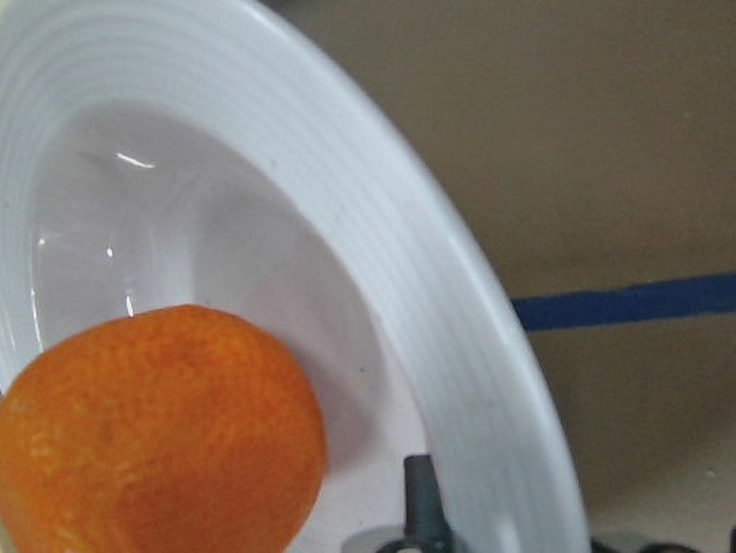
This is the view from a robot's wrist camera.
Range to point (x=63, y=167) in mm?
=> 178 millimetres.
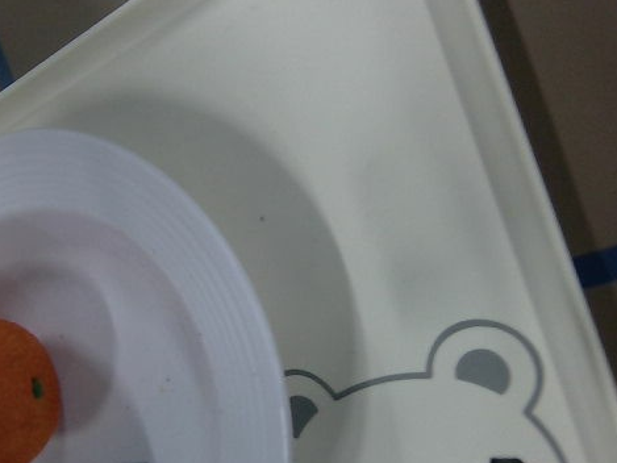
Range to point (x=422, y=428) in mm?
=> 206 millimetres.
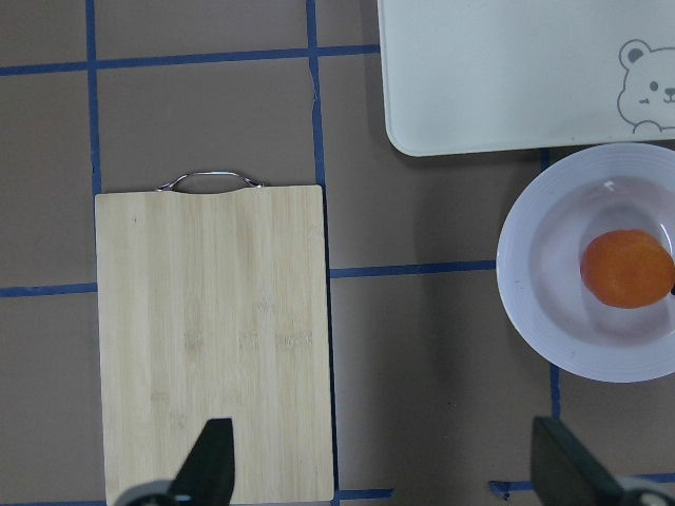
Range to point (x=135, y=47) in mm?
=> 528 millimetres.
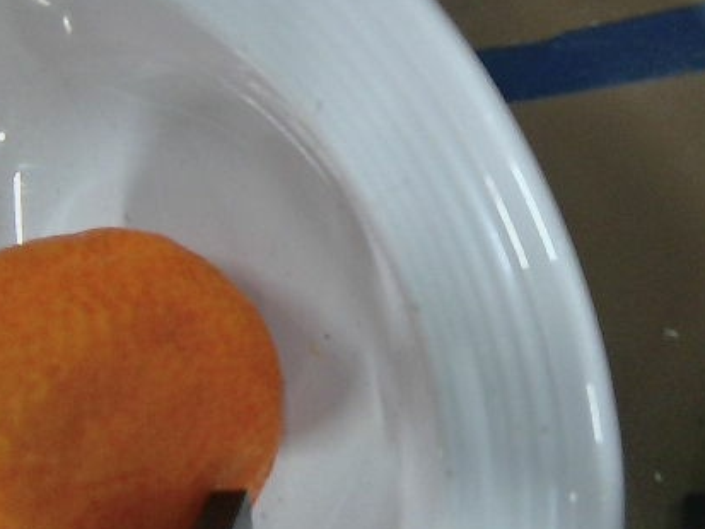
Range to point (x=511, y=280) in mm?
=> 106 millimetres.
